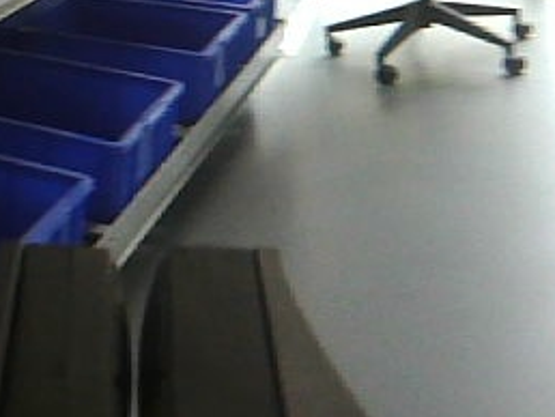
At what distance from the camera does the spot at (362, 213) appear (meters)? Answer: ~2.30 metres.
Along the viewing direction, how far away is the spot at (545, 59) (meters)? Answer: ~3.15 metres.
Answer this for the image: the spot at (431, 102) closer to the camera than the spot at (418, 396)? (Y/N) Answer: N.
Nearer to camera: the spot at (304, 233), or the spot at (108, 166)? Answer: The spot at (108, 166).
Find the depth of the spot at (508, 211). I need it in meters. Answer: ~2.27 metres.
